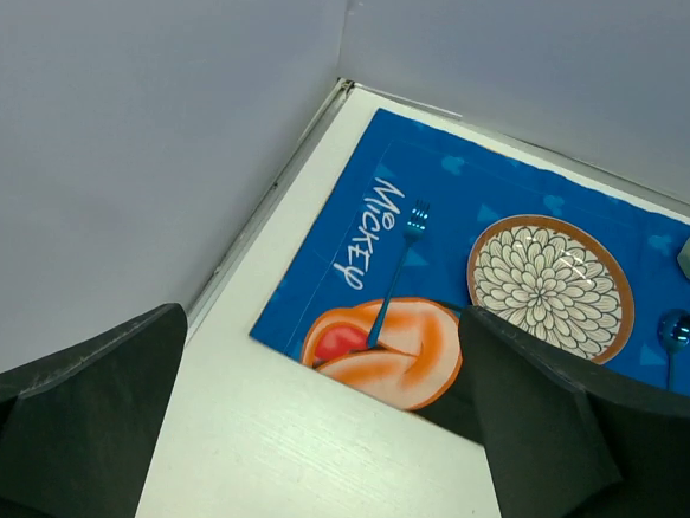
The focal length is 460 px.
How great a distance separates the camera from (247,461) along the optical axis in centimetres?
46.8

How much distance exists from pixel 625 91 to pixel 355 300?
0.447 m

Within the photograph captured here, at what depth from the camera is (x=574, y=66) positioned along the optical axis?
60.3cm

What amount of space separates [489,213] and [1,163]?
54.1 cm

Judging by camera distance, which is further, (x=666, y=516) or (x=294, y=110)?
(x=294, y=110)

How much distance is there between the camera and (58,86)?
0.277 m

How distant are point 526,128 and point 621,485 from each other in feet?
2.389

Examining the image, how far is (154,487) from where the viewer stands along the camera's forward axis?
45.0 cm

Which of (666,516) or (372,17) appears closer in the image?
(666,516)

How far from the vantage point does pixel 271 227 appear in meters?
0.602

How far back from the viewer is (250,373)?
0.511 metres

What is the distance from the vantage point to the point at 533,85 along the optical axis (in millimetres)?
650

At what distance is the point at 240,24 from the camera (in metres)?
0.435

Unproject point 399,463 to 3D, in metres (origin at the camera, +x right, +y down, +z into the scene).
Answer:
(0.057, 0.212, 0.479)

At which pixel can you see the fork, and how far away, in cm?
(394, 280), 57.0 cm

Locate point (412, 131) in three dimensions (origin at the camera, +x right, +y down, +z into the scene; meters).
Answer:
(0.101, -0.191, 0.696)

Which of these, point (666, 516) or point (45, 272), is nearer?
point (666, 516)

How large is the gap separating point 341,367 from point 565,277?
0.307 m
